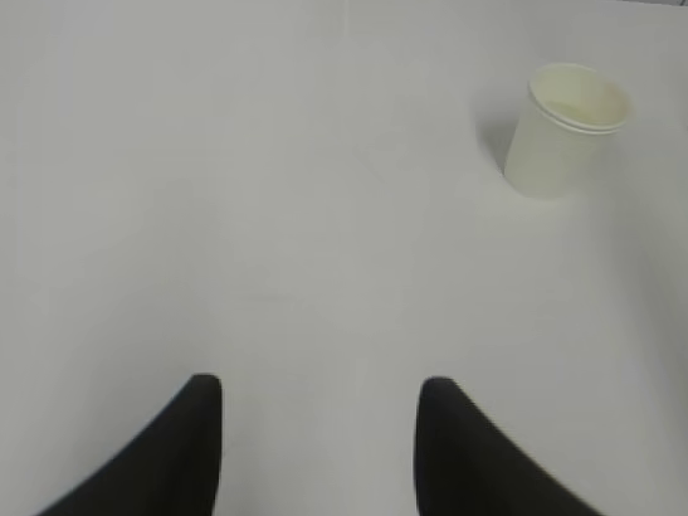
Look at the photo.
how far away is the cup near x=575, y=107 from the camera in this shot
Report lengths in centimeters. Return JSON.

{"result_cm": 48.4}

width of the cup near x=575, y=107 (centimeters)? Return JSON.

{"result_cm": 5.9}

